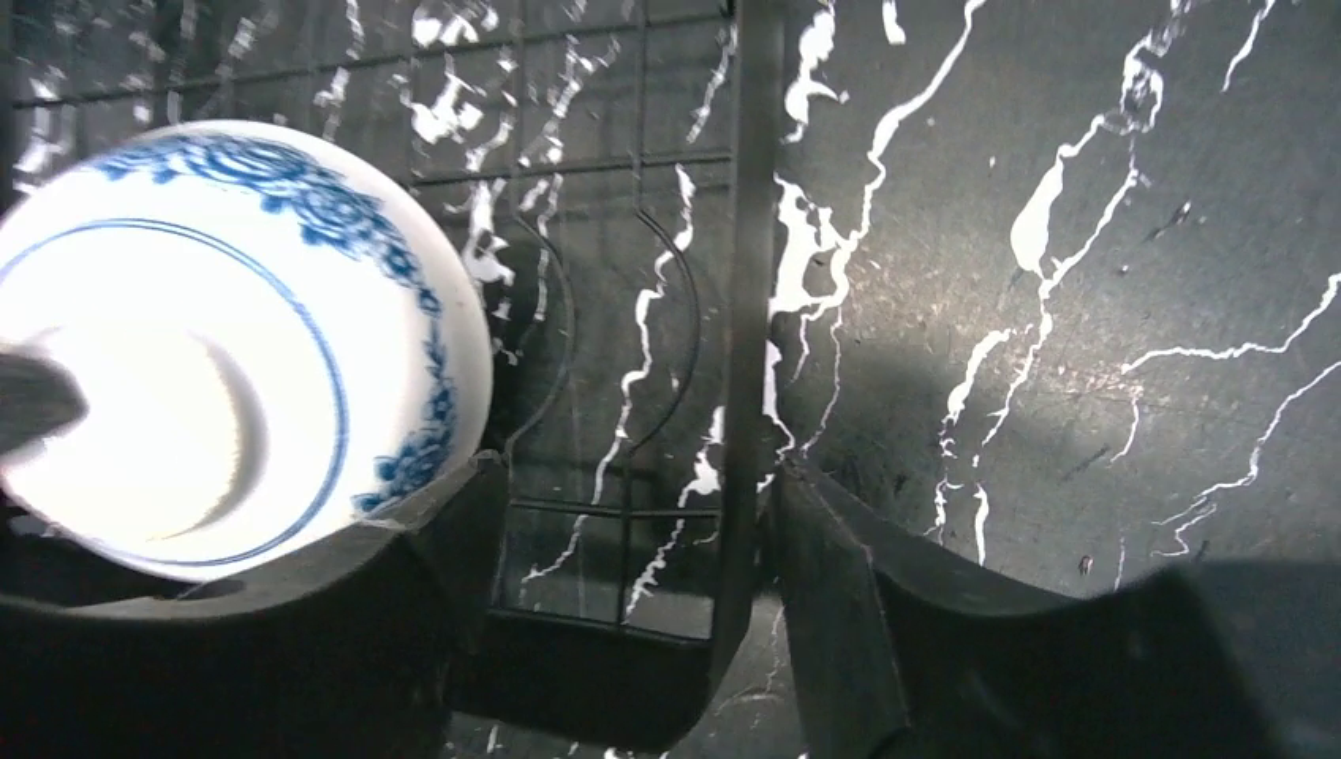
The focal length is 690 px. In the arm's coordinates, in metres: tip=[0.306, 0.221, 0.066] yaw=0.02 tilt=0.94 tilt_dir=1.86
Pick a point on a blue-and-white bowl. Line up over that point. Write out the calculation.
Blue-and-white bowl: at (234, 280)
Spot straight below the gripper: (703, 449)
Error right in the image ≈ -0.066 m
Error up in the image ≈ 0.038 m
Image right, in the arm's axes = (cos(yaw), sin(yaw)) = (cos(0.02), sin(0.02)) = (1.000, 0.020)
Image up, in the arm's axes = (-sin(yaw), cos(yaw)) = (-0.020, 1.000)
Move = error right * image right + error up * image up = -0.066 * (1.000, 0.020) + 0.038 * (-0.020, 1.000) = (-0.067, 0.037) m
Goal = tip + move = (0.306, 0.221) + (-0.067, 0.037) = (0.239, 0.258) m
Length of the move = sqrt((-0.067)^2 + 0.037^2) = 0.077 m
Lined up before the move (within 0.02 m)? 0.077 >= 0.02, so no
